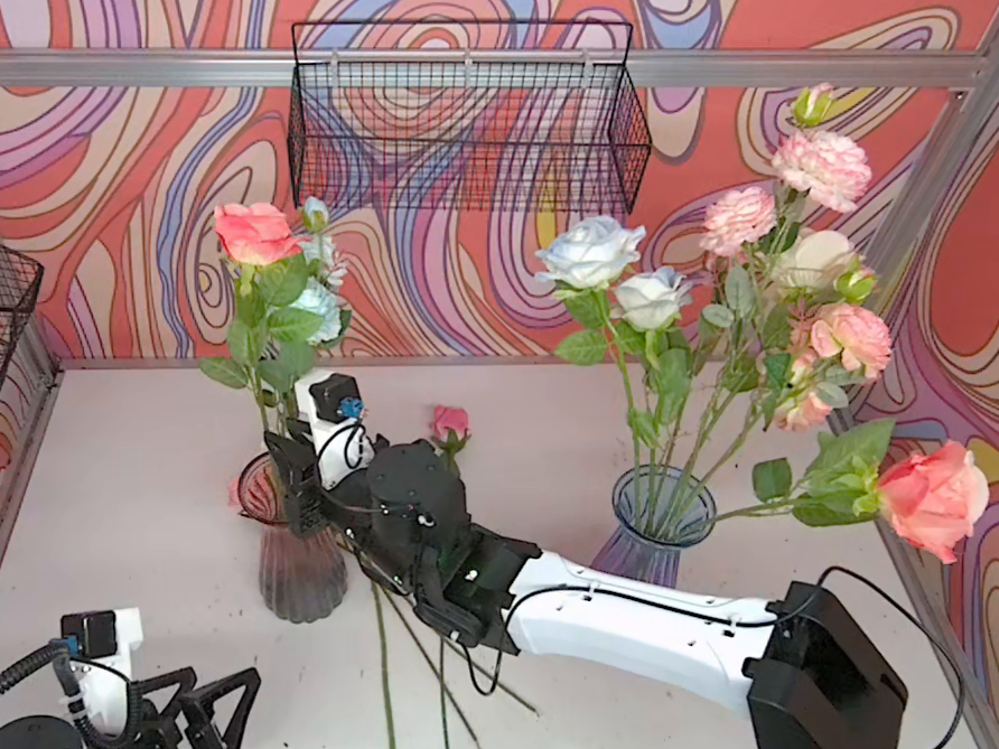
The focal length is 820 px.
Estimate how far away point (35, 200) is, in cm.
106.0
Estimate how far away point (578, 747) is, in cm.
88.2
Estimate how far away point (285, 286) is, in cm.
74.5
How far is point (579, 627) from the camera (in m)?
0.563
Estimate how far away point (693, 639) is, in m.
0.514
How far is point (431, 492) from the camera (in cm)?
58.6
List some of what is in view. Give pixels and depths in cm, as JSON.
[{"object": "blue white rose stem", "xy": [646, 306], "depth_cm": 74.4}, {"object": "pink carnation stem", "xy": [756, 225], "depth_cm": 69.9}, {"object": "purple glass vase", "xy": [660, 512], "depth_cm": 84.6}]
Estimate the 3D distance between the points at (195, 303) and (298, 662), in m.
0.551
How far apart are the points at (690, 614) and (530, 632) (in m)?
0.115
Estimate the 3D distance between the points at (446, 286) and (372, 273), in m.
0.109
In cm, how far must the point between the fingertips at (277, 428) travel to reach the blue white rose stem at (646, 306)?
35.5
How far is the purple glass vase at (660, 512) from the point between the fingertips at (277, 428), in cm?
40.0
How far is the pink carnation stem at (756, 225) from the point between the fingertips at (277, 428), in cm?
45.5
